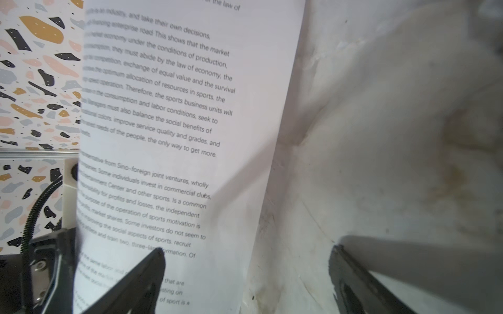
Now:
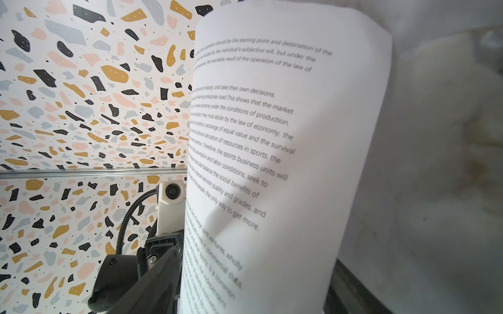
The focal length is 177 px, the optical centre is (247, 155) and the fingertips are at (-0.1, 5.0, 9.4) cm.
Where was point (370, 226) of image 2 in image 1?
[328, 233]
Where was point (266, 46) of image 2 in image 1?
out of view
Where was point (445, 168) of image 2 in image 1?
[417, 173]
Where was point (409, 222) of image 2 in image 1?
[370, 233]
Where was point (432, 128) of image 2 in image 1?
[407, 121]
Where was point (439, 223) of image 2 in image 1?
[403, 238]
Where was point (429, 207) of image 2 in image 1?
[393, 217]
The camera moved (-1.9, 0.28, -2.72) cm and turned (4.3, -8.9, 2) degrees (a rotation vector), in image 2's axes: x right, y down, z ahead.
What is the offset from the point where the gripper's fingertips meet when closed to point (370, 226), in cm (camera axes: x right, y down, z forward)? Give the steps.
In image 1: (328, 233)
Lens distortion: small
Without the rotation = (328, 233) rotated by (-4.3, 8.9, -2) degrees = (372, 254)
Disparity in y = 254 − 226 = 28 px
Pixels from centre = 254 − 155 = 99 px
Depth = (focal length × move down − pixels from centre × move ahead) ÷ disparity = (177 × 0.28 − 99 × (-2.72)) ÷ 28 = (49.56 − (-269.28)) ÷ 28 = 318.84 ÷ 28 = 11.4 cm
Right of the camera ≈ 7.9 cm
Down from the camera ≈ 4.3 cm
From the fingertips = (right, down, depth) − fingertips = (7.9, 4.3, 11.4) − (-0.1, 5.0, 9.4) = (8.0, -0.7, 2.0) cm
Between the fingers? no
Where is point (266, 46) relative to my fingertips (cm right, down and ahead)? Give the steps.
In image 1: out of view, so can't triangulate
Depth by eye ≈ 8.4 cm
Right of the camera ≈ 0.9 cm
Down from the camera ≈ -4.8 cm
From the fingertips = (right, down, depth) − fingertips = (0.9, -4.8, 8.4) − (-0.1, 5.0, 9.4) = (1.0, -9.8, -1.0) cm
Between the fingers? no
